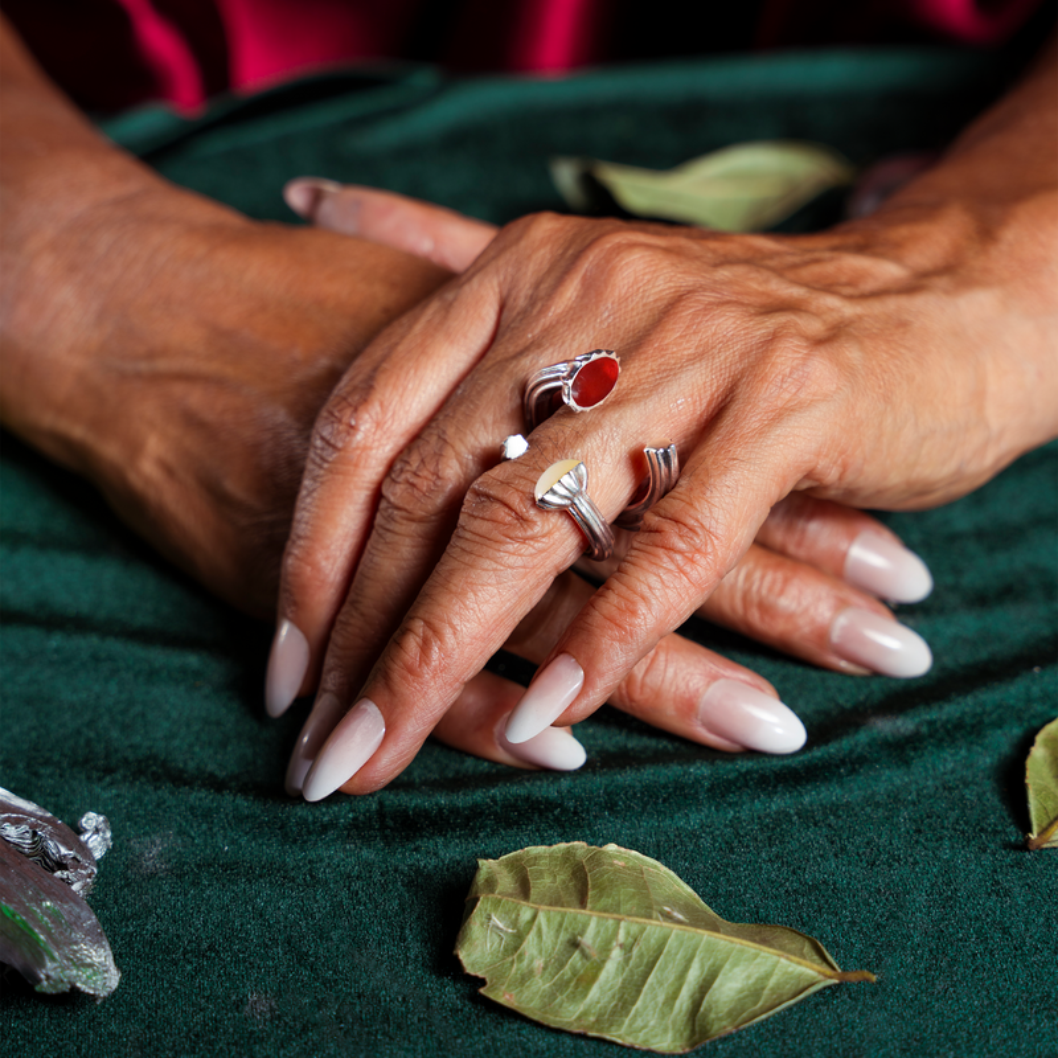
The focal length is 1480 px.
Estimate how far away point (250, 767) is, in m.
0.293
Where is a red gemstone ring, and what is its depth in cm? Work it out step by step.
Position in the image: (570, 385)
Endpoints: (524, 407), (619, 361)
Apparent span = sqrt((619 - 524)**2 + (407 - 361)**2) = 106 px
Physical span ~ 2.0 cm
Depth = focal length * physical span / apparent span = 1480 * 2.0 / 106 = 27.9 cm
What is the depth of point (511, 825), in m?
0.279
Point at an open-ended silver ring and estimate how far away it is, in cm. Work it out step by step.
Position in the image: (577, 504)
Endpoints: (550, 466), (610, 554)
Apparent span = sqrt((610 - 550)**2 + (554 - 466)**2) = 107 px
Physical span ~ 1.9 cm
Depth = focal length * physical span / apparent span = 1480 * 1.9 / 107 = 26.3 cm
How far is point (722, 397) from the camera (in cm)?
27.8
